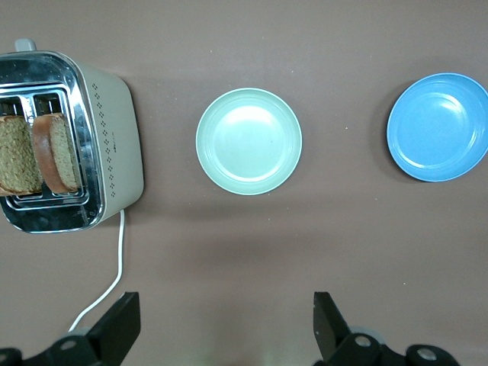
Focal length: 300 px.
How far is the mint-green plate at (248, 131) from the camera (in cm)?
56.3
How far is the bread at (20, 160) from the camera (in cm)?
42.5
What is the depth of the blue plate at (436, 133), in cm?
55.8
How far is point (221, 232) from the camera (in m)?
0.61
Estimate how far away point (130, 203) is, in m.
0.61
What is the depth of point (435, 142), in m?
0.56
